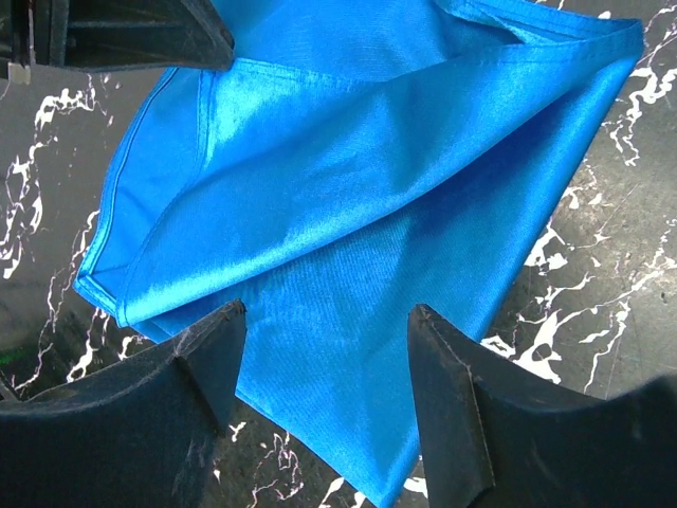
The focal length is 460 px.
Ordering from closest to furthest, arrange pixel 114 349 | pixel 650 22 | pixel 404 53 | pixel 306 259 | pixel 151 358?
pixel 151 358 → pixel 650 22 → pixel 404 53 → pixel 306 259 → pixel 114 349

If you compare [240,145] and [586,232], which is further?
[240,145]

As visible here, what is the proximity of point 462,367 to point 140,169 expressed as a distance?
0.255 m

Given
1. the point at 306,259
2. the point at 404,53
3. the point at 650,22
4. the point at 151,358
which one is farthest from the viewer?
the point at 306,259

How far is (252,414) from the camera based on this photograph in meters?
0.272

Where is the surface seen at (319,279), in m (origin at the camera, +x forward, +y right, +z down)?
(0.243, -0.010, 0.014)

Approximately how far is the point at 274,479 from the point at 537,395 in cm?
23.6

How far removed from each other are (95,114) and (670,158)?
13.12 inches

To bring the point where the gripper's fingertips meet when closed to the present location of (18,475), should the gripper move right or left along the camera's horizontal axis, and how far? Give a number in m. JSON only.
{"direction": "left", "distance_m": 0.030}

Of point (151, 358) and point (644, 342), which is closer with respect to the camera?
point (151, 358)

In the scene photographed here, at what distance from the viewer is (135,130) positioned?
0.280m

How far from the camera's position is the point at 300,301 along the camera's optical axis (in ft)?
0.811

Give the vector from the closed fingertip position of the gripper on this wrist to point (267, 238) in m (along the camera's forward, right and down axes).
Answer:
(0.073, -0.029, -0.027)

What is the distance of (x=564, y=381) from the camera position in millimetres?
201

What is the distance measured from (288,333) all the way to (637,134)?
188 millimetres

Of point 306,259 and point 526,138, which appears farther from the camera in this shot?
point 306,259

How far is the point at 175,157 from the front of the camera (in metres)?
0.277

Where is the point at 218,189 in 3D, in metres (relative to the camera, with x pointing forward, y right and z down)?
(0.244, -0.063, -0.034)

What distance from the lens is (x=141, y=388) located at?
0.079m

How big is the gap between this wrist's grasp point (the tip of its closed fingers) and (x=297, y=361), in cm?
10.6

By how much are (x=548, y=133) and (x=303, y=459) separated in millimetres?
210

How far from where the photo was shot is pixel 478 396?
0.073 m

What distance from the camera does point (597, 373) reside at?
0.640ft

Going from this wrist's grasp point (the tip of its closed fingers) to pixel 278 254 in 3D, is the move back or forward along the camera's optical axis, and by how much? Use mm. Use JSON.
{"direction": "forward", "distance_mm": 71}

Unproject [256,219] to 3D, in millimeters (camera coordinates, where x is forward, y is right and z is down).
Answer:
(227, -40, -17)

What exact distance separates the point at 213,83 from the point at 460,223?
151mm

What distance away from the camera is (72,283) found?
1.092 ft
